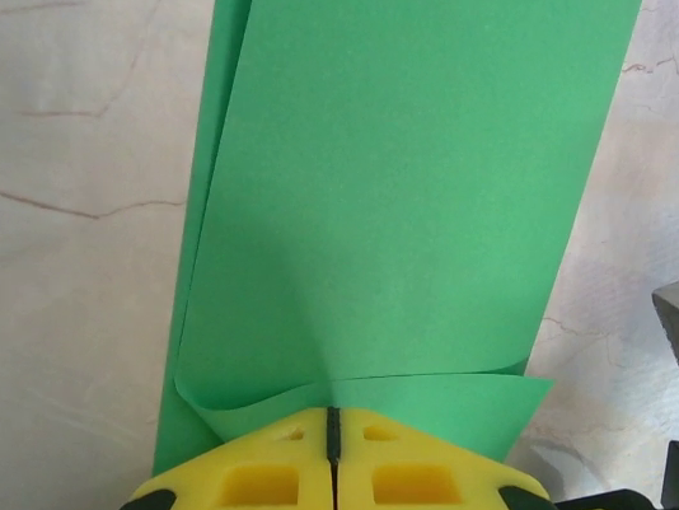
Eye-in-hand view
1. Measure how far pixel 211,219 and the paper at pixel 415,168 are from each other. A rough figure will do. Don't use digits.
thirty-nine millimetres
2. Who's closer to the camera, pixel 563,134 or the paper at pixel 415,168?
the paper at pixel 415,168
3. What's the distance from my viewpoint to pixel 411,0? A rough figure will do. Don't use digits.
seventy-eight millimetres
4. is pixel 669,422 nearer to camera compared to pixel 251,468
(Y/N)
N
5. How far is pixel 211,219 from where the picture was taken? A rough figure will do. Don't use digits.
sixty-nine millimetres
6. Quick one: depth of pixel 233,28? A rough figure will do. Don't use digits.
sixty-four millimetres
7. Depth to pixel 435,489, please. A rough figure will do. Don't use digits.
seventy-one millimetres
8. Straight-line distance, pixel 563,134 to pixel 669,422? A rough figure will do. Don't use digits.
two hundred millimetres
